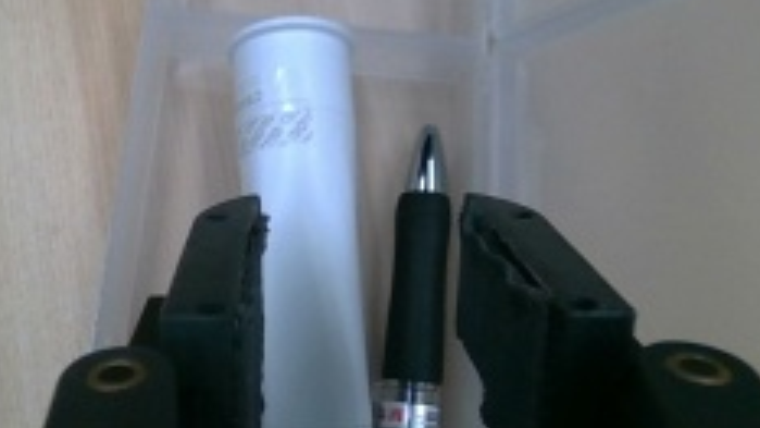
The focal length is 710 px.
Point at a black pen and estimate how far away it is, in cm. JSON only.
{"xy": [412, 374], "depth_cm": 13.6}
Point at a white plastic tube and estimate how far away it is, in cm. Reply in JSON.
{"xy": [291, 53], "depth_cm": 13.6}
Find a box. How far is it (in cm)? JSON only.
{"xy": [660, 11], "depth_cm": 17.3}
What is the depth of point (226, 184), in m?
0.155
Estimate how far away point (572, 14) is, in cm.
17.1
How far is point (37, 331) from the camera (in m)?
0.145
